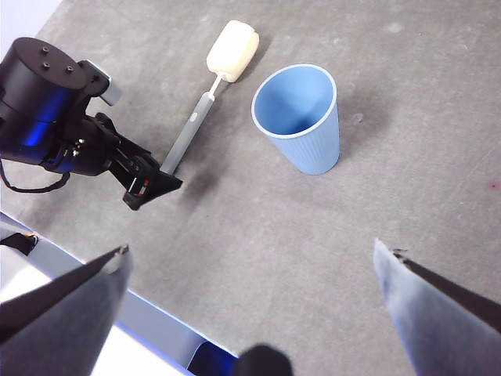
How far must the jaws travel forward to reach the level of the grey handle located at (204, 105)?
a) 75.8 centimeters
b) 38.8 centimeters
b) 38.8 centimeters

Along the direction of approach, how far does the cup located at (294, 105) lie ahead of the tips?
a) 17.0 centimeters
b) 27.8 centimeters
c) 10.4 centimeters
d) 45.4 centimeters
b) 27.8 centimeters

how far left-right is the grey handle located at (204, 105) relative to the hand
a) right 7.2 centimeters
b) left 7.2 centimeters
b) left 7.2 centimeters

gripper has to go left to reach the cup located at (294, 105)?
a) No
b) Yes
a) No

